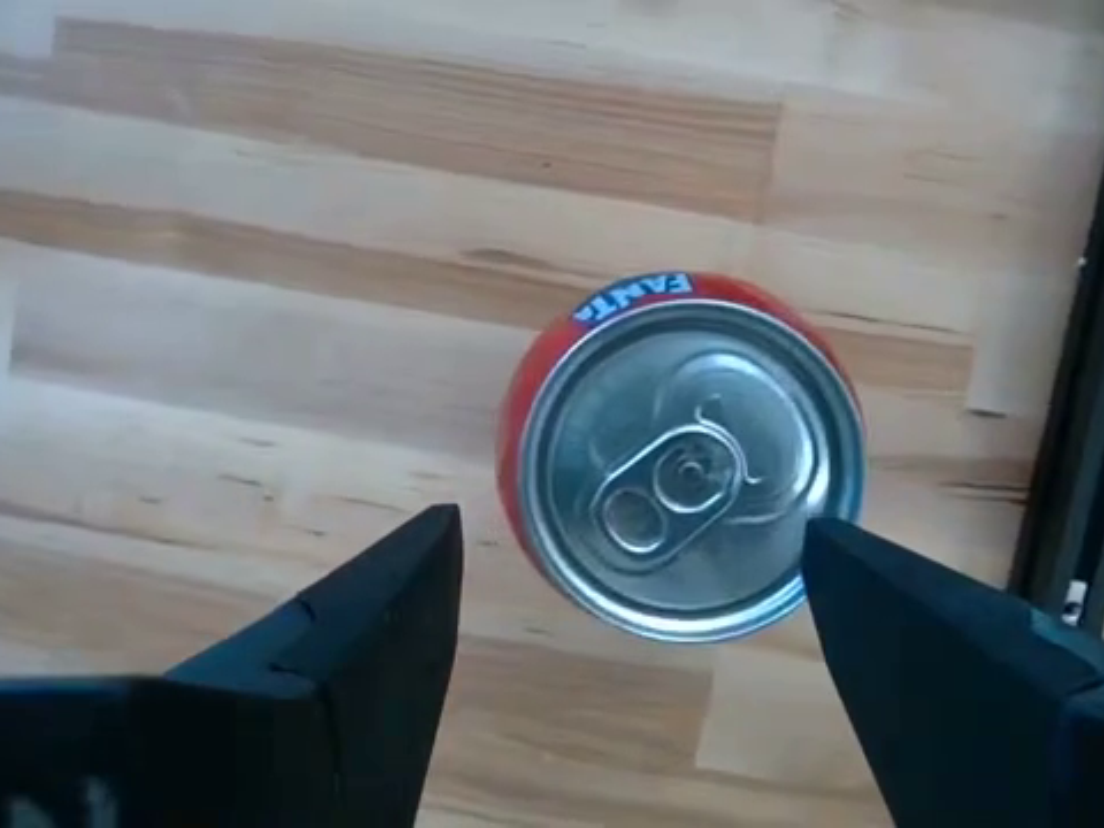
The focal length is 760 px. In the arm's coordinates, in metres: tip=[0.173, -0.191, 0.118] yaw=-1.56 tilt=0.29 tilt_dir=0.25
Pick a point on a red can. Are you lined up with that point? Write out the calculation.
Red can: pixel (688, 479)
Going straight down, the gripper lands at: (650, 511)
Error right in the picture ≈ 0.006 m
Error up in the picture ≈ 0.006 m
Picture right, in the arm's axes = (cos(yaw), sin(yaw)) = (cos(-1.56), sin(-1.56)) = (0.011, -1.000)
Picture up, in the arm's axes = (-sin(yaw), cos(yaw)) = (1.000, 0.011)
Move = error right × picture right + error up × picture up = 0.006 × (0.011, -1.000) + 0.006 × (1.000, 0.011) = (0.006, -0.006) m
Target = tip + move = (0.173, -0.191) + (0.006, -0.006) = (0.179, -0.197) m
Length of the move = √(0.006² + (-0.006)²) = 0.008 m
Lined up (within 0.02 m)? 0.008 < 0.02, so yes
